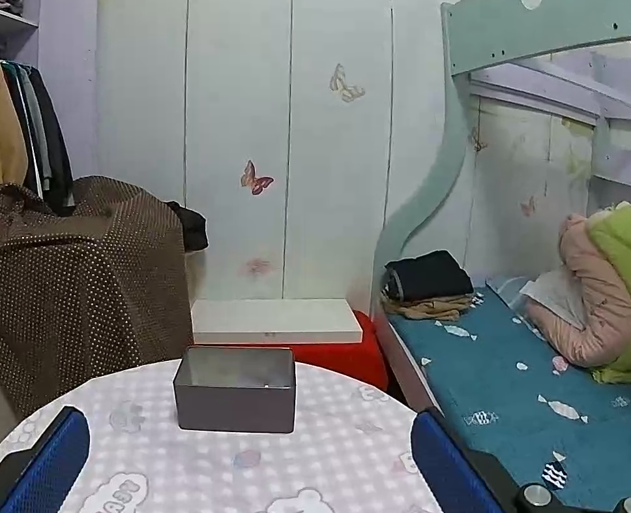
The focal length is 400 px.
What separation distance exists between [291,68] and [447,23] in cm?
68.6

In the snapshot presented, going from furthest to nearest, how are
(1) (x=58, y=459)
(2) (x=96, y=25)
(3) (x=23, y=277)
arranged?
(2) (x=96, y=25) > (3) (x=23, y=277) > (1) (x=58, y=459)

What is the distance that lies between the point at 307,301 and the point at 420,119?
2.897 feet

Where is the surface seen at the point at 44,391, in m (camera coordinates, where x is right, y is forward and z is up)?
(-0.723, 0.858, -0.356)

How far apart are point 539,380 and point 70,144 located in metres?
1.833

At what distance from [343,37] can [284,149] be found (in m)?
0.516

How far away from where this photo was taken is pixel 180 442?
1.368 feet

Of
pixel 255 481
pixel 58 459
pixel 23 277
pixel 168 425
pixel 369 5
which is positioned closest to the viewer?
pixel 58 459

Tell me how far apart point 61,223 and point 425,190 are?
1324 mm

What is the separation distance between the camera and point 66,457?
0.269ft

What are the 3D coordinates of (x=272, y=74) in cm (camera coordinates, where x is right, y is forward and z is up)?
(-14.0, 142.6, 69.6)

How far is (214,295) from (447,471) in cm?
162.1

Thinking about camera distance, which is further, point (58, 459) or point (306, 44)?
point (306, 44)

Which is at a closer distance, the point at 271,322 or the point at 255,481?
the point at 255,481

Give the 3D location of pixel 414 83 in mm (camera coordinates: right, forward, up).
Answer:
(415, 1492, 694)

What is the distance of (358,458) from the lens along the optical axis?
417mm

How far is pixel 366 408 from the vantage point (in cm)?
50.8

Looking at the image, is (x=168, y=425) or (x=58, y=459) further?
(x=168, y=425)

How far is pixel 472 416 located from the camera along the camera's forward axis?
907 millimetres

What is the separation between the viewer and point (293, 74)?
4.707ft

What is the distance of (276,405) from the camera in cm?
44.0

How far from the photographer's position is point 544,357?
1192mm

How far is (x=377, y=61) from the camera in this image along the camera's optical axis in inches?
57.18
